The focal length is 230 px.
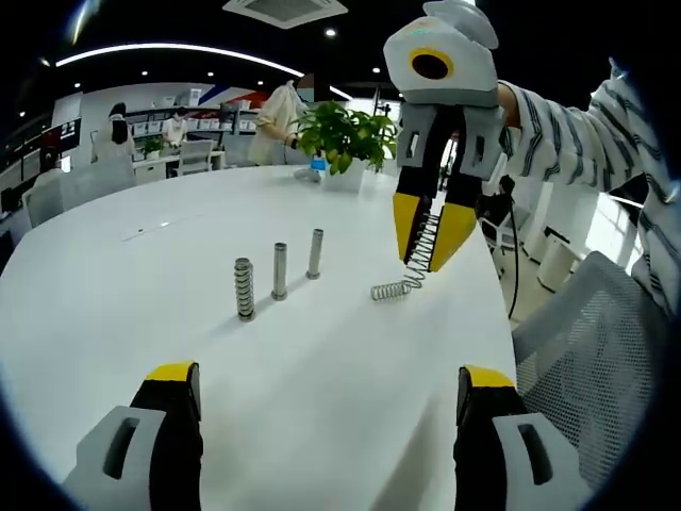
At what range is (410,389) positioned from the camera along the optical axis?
151 mm

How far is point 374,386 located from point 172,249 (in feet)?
1.033

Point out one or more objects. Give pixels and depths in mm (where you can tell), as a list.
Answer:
- held spring (422,250)
- end pin (315,252): 252 mm
- loose spring (392,291): 257 mm

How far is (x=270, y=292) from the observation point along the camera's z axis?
0.232 m

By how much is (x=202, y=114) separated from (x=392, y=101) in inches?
190.06

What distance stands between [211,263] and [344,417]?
235 mm

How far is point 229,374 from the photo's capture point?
138 mm

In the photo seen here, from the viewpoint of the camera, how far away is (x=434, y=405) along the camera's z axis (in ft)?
0.451

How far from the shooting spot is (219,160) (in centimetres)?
254.8

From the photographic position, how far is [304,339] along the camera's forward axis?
185 millimetres

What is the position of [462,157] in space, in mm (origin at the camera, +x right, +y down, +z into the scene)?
(85, -72, 121)

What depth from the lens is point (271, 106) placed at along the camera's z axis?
1193 mm

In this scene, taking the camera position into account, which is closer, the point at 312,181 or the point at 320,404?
the point at 320,404

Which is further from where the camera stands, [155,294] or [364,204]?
[364,204]

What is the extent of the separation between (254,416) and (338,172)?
763mm

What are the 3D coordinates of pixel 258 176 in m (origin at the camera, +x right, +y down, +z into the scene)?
(-0.332, -0.381, 0.875)

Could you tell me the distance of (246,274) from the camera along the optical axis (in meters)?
0.167

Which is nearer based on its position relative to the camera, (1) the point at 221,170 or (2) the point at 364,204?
(2) the point at 364,204
